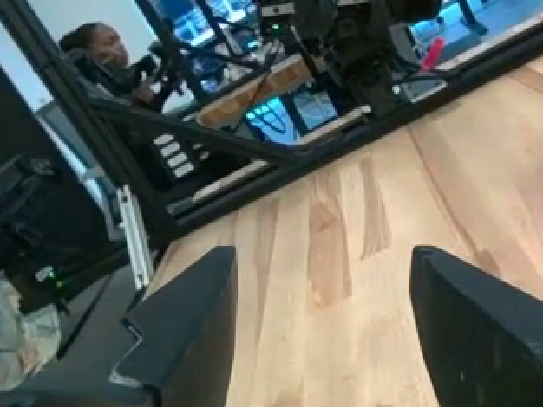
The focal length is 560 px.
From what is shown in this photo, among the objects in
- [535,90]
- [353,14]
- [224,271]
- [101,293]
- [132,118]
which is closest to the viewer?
[224,271]

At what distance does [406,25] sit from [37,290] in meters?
0.67

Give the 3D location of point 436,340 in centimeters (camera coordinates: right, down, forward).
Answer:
(2.9, 2.4, 9.9)

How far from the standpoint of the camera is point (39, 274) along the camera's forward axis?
0.89 meters

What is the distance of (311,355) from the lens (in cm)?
42.6

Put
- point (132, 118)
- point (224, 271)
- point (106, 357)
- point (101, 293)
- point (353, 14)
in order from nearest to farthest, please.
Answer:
point (106, 357) < point (224, 271) < point (353, 14) < point (132, 118) < point (101, 293)

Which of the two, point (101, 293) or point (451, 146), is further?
point (101, 293)

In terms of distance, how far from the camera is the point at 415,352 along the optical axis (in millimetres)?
366

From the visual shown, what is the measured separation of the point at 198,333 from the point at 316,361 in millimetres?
359

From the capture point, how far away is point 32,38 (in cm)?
71.0

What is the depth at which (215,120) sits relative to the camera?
1.78 metres

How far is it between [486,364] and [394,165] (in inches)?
23.18

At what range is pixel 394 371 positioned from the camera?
363mm

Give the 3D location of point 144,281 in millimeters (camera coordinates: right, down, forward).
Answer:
(-162, 100, 732)

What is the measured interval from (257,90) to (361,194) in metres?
1.18

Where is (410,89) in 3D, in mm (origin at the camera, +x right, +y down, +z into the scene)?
(189, -156, 763)

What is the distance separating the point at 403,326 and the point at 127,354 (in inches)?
13.98

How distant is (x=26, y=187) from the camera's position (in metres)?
0.89

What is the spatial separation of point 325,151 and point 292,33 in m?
0.23

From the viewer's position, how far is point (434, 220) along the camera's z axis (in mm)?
497

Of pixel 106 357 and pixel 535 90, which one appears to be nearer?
pixel 106 357

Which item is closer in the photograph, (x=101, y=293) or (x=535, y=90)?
(x=535, y=90)

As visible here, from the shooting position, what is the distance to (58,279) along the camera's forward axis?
895 mm
